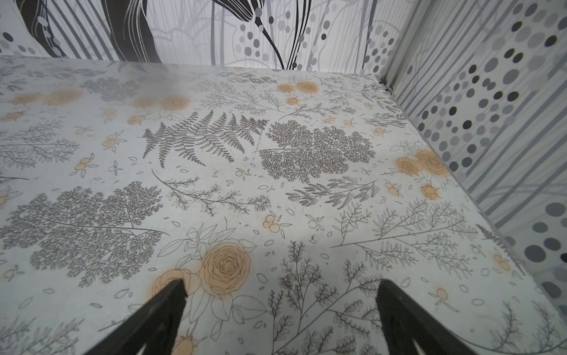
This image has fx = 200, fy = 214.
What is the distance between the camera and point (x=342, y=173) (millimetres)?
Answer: 237 mm
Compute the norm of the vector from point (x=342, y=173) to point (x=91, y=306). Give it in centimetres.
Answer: 24.5 cm
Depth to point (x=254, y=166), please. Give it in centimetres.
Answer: 23.1 cm
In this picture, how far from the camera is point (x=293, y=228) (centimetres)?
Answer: 18.8 cm
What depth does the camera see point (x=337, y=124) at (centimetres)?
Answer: 29.6 cm
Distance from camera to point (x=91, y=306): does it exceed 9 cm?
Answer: Yes
